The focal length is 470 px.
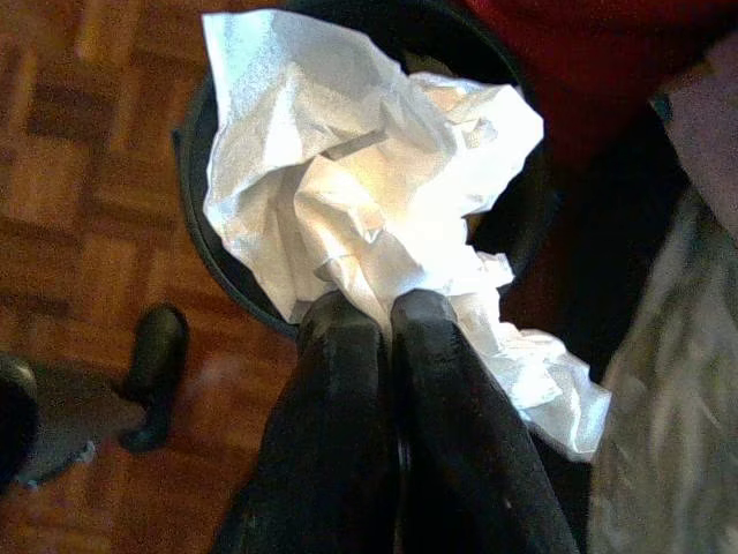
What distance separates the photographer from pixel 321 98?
10.4 cm

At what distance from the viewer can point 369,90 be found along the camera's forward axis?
10.2 centimetres

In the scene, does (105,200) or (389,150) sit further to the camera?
(105,200)

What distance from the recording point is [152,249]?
2.063 feet

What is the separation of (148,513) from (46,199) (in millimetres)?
450

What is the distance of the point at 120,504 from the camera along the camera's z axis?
0.631 metres

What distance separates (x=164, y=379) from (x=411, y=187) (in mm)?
583

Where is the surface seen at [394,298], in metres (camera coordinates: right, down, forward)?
(0.004, 0.005, 0.083)

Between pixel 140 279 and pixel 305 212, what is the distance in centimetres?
61.9

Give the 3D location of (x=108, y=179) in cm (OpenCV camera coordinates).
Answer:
(-35.4, -12.5, 63.0)

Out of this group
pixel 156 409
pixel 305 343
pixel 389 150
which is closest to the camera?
pixel 305 343

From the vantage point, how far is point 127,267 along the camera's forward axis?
2.070 feet

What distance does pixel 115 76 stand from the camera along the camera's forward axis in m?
0.627

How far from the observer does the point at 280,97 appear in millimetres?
104

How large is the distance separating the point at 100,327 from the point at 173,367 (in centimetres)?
12.9

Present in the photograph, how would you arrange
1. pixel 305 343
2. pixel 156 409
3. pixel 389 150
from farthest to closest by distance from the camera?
1. pixel 156 409
2. pixel 389 150
3. pixel 305 343

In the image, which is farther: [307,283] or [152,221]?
[152,221]

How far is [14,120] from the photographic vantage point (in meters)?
0.638

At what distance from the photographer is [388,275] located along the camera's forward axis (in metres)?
0.084

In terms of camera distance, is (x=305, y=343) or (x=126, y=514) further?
(x=126, y=514)

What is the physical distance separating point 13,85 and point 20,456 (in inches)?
21.84

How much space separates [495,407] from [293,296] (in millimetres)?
54

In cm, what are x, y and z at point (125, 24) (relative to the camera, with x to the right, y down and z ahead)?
(-32.9, -33.2, 62.4)
